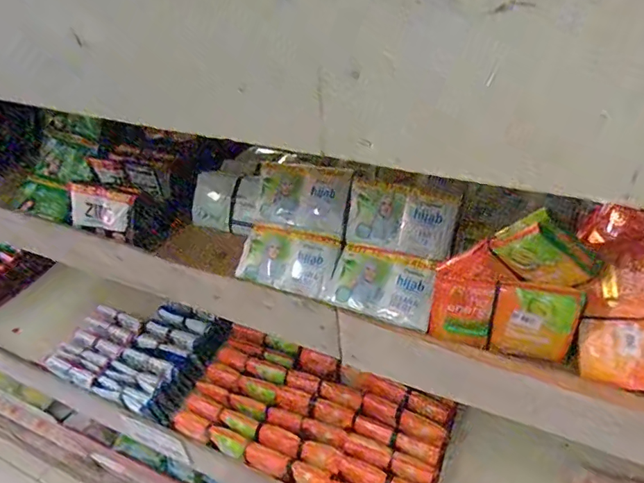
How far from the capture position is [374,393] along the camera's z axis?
22.35 inches

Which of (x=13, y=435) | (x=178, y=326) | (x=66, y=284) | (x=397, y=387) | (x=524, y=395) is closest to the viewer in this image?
(x=524, y=395)

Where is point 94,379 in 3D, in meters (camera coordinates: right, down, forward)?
(-0.301, 0.183, 0.620)

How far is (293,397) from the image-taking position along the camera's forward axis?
0.564 metres

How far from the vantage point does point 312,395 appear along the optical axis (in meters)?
0.562

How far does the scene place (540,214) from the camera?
0.307 meters

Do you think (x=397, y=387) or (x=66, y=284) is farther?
(x=66, y=284)

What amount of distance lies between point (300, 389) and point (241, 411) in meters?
0.074

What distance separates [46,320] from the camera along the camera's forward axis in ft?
2.960

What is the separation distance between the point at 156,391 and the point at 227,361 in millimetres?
95

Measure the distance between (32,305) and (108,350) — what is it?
32.8 cm

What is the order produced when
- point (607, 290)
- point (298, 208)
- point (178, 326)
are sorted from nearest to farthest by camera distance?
point (607, 290) < point (298, 208) < point (178, 326)

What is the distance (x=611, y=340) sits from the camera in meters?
0.310

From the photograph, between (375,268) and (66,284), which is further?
(66,284)

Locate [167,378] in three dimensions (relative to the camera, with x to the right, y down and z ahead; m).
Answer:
(-0.201, 0.179, 0.608)

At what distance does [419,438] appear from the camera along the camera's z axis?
516 millimetres

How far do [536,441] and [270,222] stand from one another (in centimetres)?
42.7

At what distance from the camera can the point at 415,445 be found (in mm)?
502

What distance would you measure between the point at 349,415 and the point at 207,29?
19.00 inches

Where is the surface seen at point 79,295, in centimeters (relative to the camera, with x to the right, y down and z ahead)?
(-47.1, 10.6, 91.2)

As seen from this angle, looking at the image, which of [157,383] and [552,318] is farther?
[157,383]

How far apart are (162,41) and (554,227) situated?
408 mm

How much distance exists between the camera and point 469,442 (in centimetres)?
56.9
